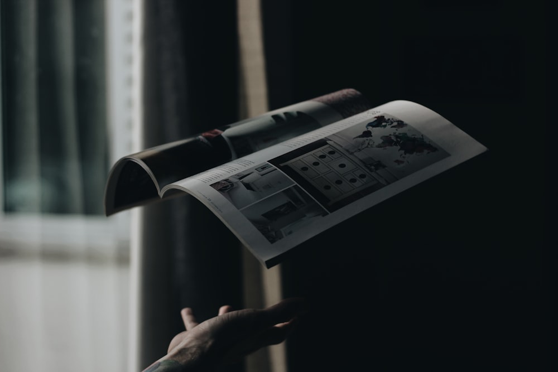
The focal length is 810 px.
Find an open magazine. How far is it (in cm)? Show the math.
Position in the image: (301, 168)
Edges: (105, 201), (482, 145)
Apparent size = sqrt((482 - 105)^2 + (201 - 145)^2) = 381 px
Physical size ≈ 35.0 cm
Depth = focal length * physical size / apparent size = 810 * 35.0 / 381 = 74.4 cm
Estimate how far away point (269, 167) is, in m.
0.727
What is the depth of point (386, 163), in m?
0.746
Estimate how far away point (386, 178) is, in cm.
73.1
